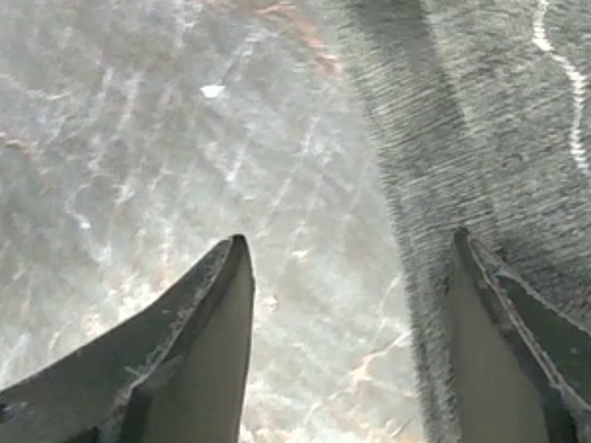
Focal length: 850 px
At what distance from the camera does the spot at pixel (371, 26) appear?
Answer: Roughly 18.0 centimetres
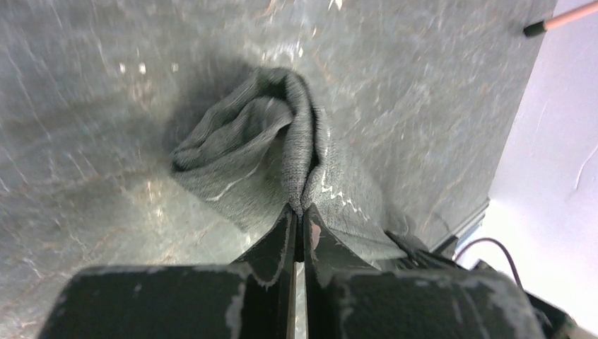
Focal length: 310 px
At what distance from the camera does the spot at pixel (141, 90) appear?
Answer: Roughly 13.1 centimetres
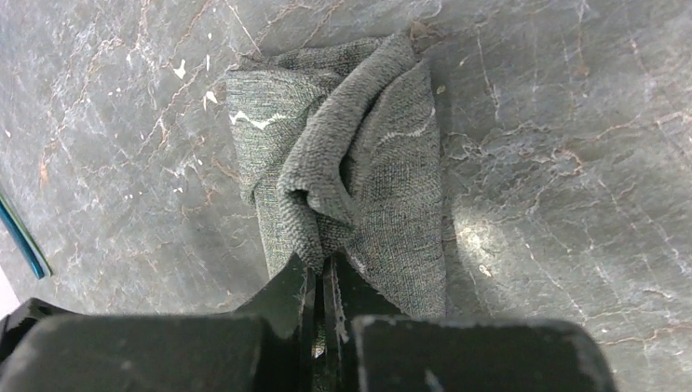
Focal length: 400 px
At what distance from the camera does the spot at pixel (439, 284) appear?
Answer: Roughly 17.1 centimetres
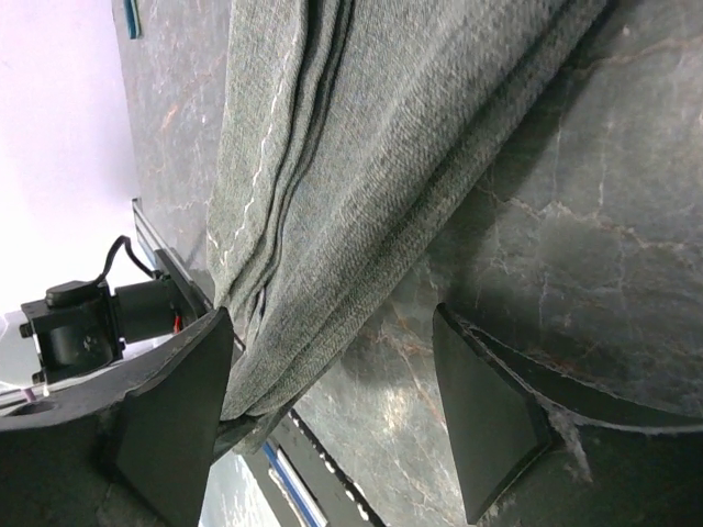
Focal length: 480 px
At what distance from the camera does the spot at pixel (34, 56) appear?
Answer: Roughly 61.7 centimetres
